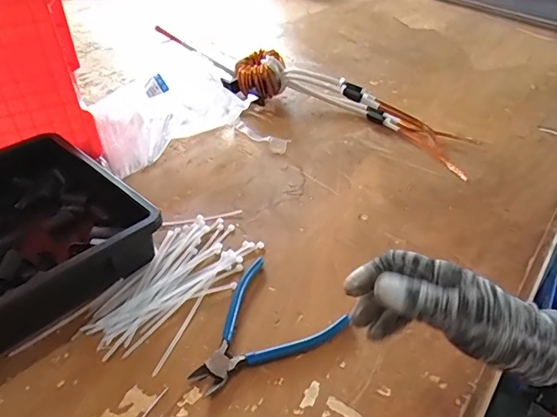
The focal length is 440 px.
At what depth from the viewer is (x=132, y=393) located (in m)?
0.369

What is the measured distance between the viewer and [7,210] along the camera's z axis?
0.521m

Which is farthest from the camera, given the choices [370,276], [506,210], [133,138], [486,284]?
[133,138]

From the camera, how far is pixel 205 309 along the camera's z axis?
17.01 inches

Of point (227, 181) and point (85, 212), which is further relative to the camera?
point (227, 181)

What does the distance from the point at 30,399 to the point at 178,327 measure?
128 millimetres

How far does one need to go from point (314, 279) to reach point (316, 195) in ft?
0.462

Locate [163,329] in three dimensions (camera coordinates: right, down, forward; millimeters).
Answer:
(-107, 113, 414)

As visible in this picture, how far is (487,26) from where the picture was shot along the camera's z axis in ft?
3.548

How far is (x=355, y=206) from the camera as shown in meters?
0.556

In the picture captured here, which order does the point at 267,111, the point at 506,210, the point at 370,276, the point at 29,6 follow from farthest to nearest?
the point at 267,111 → the point at 506,210 → the point at 29,6 → the point at 370,276

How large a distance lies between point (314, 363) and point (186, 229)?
0.223m

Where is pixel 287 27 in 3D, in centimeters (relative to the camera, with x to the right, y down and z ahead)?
(2.4, -44.8, 107.9)

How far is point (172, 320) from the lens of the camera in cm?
42.1

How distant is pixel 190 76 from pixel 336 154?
1.051ft

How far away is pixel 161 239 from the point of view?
19.99 inches

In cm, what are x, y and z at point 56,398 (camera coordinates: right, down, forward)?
(-18.3, 15.7, 36.9)

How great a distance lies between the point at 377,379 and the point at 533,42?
37.95 inches

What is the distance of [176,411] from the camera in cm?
35.7

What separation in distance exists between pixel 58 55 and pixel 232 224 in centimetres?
28.5

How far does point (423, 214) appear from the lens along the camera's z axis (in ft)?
1.777

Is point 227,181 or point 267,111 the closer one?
point 227,181

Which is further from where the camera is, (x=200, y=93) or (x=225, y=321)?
(x=200, y=93)
